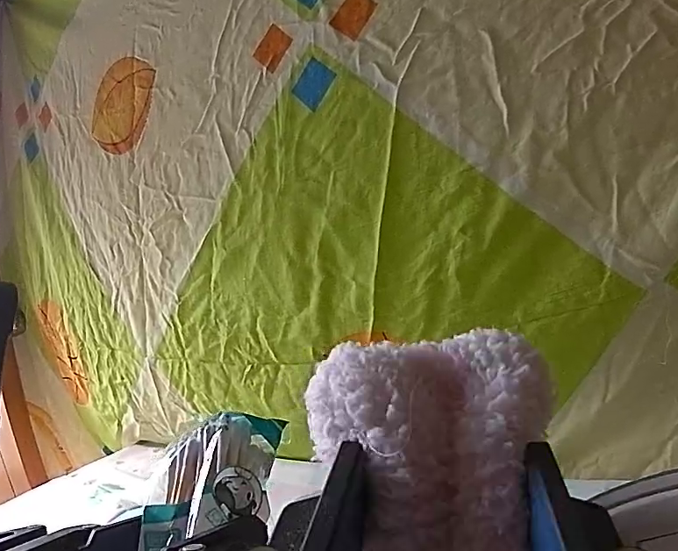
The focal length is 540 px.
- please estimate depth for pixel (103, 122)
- 64.5cm
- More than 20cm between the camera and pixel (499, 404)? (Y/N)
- N
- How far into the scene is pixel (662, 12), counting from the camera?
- 30.6cm
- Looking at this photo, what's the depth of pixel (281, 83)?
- 48.4cm
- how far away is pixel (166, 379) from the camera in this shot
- 64.0cm
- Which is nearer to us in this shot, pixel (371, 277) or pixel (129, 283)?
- pixel (371, 277)
